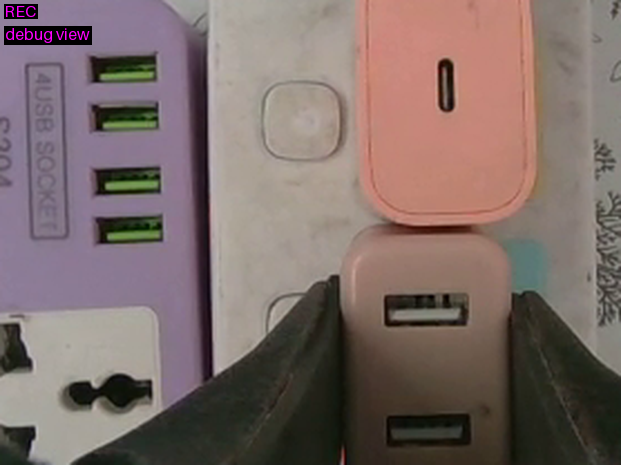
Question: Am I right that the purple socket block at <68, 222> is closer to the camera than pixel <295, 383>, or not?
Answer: no

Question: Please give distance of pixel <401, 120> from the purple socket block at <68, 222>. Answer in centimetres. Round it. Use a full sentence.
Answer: Going straight from pixel <401, 120> to the purple socket block at <68, 222> covers 8 cm.

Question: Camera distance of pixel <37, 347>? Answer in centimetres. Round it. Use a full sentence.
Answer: The camera is separated from pixel <37, 347> by 18 cm.

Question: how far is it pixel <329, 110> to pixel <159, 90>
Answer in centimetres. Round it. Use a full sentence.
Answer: From pixel <329, 110> to pixel <159, 90> it is 3 cm.

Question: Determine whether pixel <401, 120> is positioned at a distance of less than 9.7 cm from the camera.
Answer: no

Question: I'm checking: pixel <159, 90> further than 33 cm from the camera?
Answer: no

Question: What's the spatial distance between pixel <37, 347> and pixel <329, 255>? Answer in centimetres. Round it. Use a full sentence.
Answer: As the crow flies, pixel <37, 347> to pixel <329, 255> is 6 cm.

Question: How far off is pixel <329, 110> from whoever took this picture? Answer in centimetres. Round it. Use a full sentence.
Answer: The camera sees pixel <329, 110> at a depth of 17 cm.

